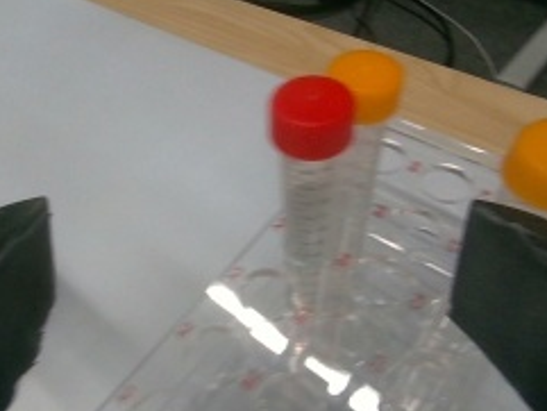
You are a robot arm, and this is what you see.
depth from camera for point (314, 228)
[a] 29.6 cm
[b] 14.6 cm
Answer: [b]
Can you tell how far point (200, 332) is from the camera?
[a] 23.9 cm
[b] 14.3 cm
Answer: [b]
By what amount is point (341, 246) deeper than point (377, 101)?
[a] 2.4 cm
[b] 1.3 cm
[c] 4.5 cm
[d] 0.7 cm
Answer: [a]
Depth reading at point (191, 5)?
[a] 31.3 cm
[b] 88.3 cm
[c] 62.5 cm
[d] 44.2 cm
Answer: [d]
